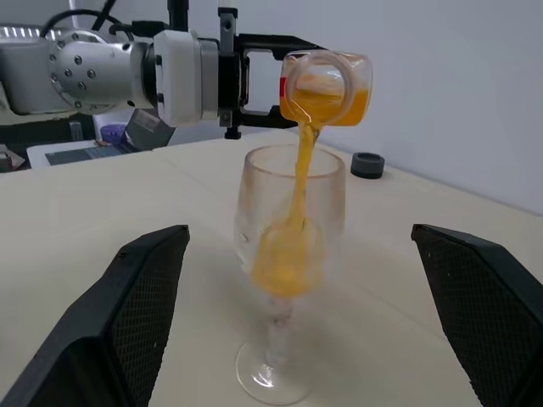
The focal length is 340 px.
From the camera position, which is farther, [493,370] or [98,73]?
[98,73]

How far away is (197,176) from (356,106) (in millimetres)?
456

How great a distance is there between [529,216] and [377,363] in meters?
0.471

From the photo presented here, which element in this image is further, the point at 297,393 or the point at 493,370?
the point at 297,393

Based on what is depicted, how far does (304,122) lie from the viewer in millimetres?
202

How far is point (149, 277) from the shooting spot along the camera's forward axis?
0.238 ft

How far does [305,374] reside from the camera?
10.45 inches

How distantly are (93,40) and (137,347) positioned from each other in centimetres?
25.3

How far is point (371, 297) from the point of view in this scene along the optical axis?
1.158 ft

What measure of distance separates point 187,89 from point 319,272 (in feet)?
0.477

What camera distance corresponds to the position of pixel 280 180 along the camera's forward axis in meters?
0.189

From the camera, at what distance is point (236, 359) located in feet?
0.896

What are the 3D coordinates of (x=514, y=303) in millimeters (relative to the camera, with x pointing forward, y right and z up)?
(62, 47, -19)

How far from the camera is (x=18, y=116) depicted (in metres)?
0.252

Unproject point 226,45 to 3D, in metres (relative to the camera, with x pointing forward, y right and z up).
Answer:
(0.220, -0.025, 0.104)

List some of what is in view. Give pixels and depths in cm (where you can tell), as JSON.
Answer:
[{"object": "small dark cap", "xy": [366, 163], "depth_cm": 65.4}, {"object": "glass bowl", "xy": [288, 254]}]

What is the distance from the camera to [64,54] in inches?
9.35

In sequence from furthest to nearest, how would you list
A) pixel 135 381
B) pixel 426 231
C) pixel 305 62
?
1. pixel 305 62
2. pixel 426 231
3. pixel 135 381
